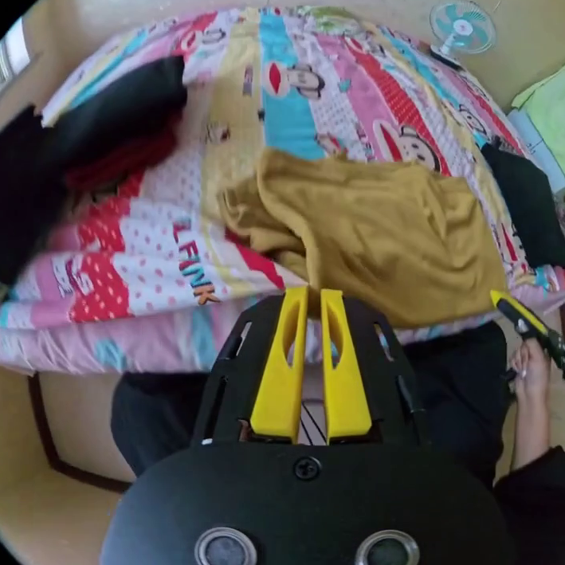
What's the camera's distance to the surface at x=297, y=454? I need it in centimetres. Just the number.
5
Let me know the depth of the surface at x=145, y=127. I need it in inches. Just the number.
11
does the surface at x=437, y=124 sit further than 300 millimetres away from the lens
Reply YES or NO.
YES
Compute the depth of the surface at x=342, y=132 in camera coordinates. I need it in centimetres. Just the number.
40
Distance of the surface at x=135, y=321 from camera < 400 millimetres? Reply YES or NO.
YES
